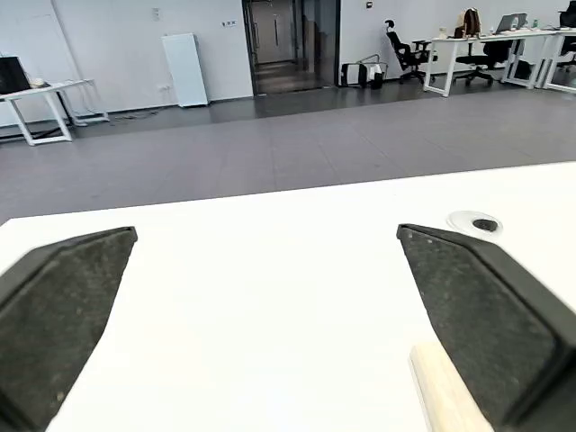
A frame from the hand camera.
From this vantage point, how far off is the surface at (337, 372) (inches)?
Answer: 8.8 in.
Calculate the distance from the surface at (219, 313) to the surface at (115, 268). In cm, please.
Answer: 21.7 cm.
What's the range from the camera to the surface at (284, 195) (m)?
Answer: 0.494 m.
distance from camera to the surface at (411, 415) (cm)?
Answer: 19.2 cm.
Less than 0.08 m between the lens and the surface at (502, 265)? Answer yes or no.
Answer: Yes.
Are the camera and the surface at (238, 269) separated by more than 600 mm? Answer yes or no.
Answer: No.
